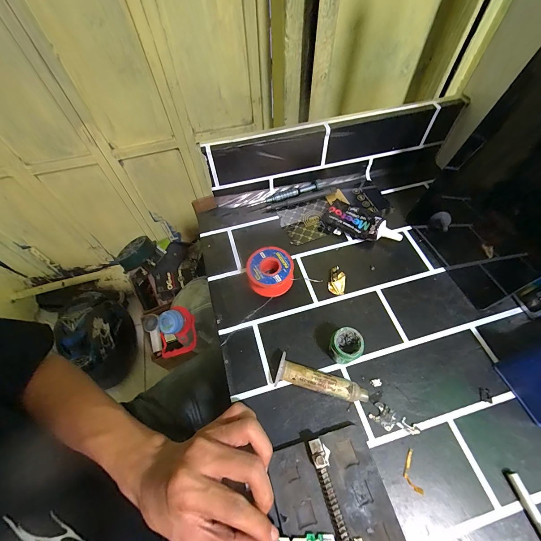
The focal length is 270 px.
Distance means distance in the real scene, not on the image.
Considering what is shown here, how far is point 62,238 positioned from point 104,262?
18.1 centimetres

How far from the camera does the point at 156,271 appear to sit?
1068 millimetres

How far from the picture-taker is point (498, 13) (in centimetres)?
51.5

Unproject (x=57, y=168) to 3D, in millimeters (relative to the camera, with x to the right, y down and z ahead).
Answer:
(-654, -315, 837)

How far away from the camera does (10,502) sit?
0.479 m

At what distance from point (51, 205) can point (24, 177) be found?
0.405 ft

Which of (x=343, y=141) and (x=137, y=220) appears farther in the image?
(x=137, y=220)

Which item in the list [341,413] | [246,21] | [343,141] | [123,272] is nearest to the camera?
[341,413]

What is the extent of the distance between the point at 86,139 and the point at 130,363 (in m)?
0.764

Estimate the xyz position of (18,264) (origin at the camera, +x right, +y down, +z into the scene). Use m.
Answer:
(-0.996, -0.022, 1.076)

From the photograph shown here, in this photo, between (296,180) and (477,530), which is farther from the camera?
(296,180)

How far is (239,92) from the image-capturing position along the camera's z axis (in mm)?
852

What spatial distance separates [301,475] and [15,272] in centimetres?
136.7

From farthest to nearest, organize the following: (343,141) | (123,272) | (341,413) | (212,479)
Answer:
1. (123,272)
2. (343,141)
3. (341,413)
4. (212,479)

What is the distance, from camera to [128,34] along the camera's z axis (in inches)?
24.33

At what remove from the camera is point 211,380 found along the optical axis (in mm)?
493

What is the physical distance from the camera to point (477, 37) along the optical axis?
0.551m

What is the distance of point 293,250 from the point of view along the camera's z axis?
0.353m

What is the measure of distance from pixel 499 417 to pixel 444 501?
92mm

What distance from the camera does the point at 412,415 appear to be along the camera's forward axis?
254 millimetres

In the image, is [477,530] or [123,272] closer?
[477,530]

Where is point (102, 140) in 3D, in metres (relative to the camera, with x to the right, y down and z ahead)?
(-0.490, -0.379, 0.795)

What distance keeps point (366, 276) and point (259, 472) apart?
22.8cm
